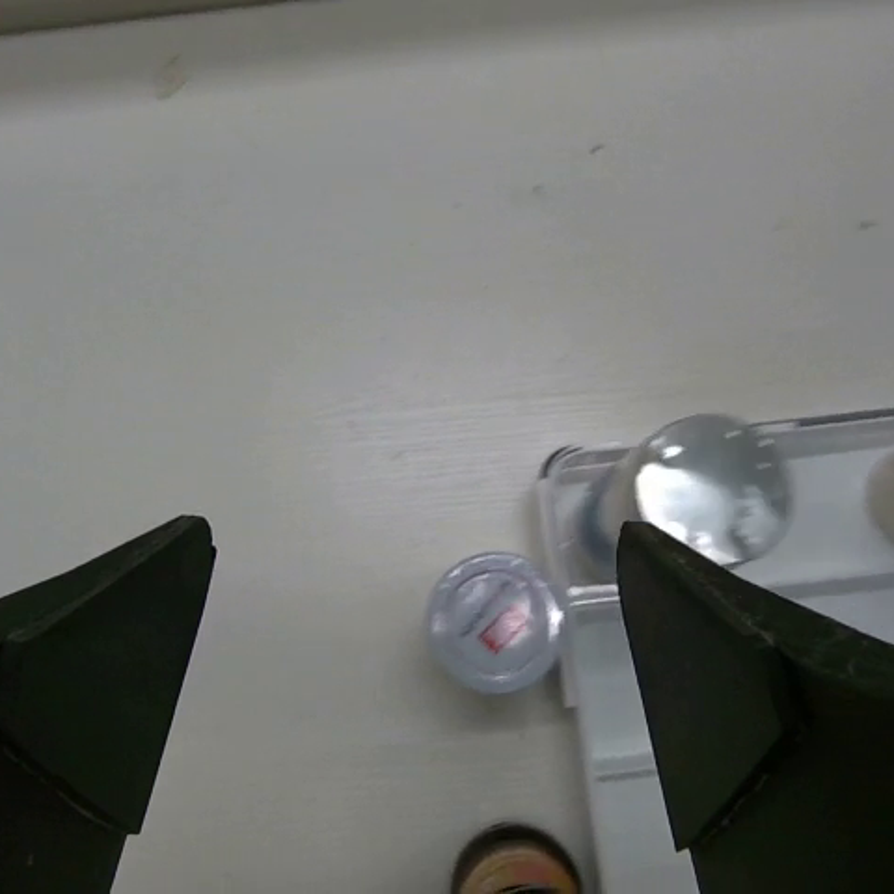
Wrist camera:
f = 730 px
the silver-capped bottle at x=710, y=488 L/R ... Right.
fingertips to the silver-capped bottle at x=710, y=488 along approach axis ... 3.0 in.
